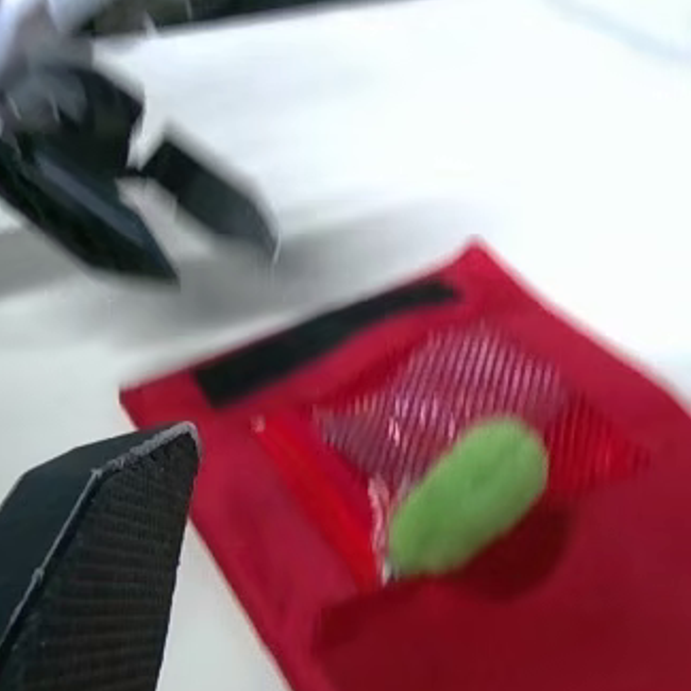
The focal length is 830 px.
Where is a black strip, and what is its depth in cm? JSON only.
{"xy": [241, 373], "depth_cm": 33.6}
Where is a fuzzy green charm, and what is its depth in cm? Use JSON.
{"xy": [485, 483], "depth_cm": 21.7}
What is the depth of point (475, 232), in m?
0.41
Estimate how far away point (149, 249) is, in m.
0.30
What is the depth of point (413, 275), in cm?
38.8
